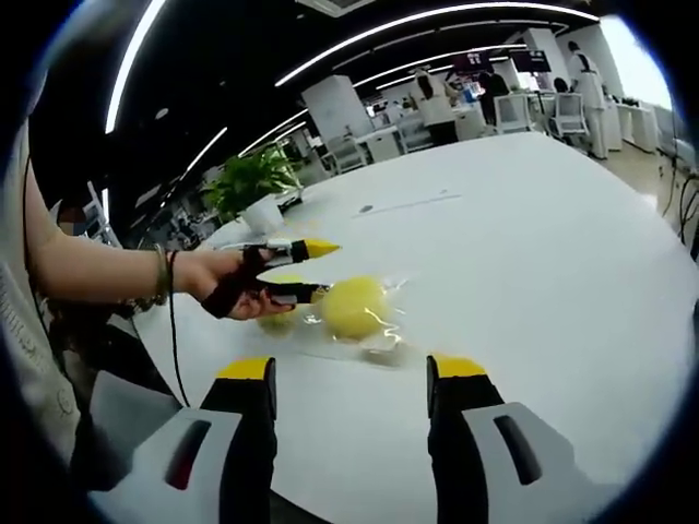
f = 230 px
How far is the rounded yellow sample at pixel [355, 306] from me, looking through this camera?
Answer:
About 258 mm.
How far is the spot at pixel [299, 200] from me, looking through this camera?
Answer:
About 1028 mm.
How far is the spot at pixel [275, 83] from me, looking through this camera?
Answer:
About 3351 mm.
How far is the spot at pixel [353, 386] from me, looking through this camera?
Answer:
About 214 mm.
